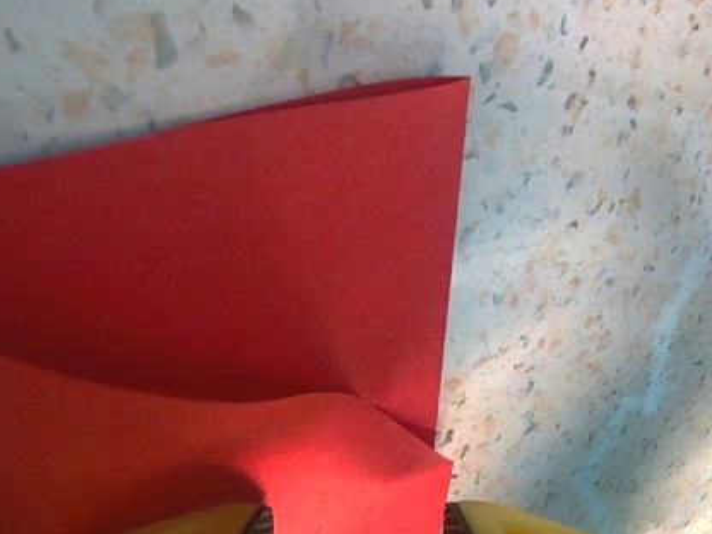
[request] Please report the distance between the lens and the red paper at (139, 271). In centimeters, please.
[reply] 6.3 cm
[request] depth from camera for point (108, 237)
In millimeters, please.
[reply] 60 mm
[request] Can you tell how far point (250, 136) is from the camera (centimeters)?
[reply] 6.5 cm
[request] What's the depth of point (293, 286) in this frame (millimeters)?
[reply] 74 mm
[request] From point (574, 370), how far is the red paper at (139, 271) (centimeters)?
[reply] 9.3 cm
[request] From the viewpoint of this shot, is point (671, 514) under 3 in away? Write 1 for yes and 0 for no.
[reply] 0
